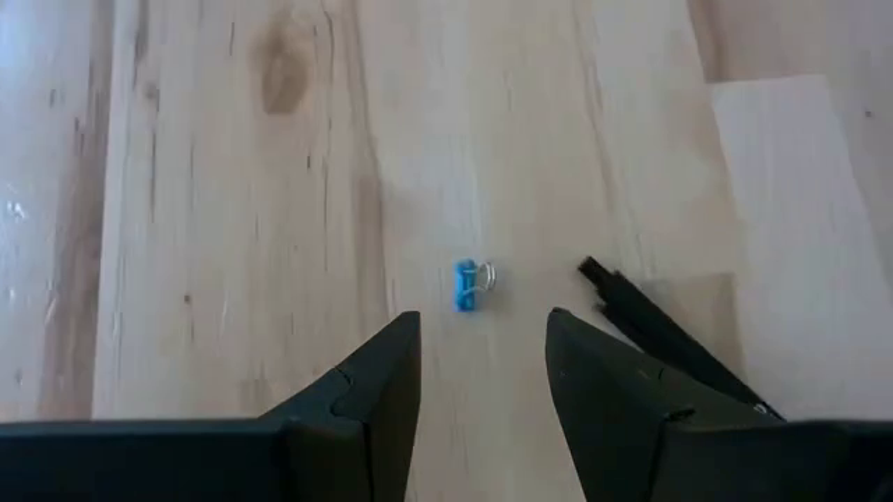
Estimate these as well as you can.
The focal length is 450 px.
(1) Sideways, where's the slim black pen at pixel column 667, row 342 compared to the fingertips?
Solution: right 5.8 centimeters
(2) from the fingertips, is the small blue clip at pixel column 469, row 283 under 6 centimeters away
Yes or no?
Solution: yes
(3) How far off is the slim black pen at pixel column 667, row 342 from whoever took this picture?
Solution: about 14.1 centimeters
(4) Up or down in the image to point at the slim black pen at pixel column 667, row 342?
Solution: down
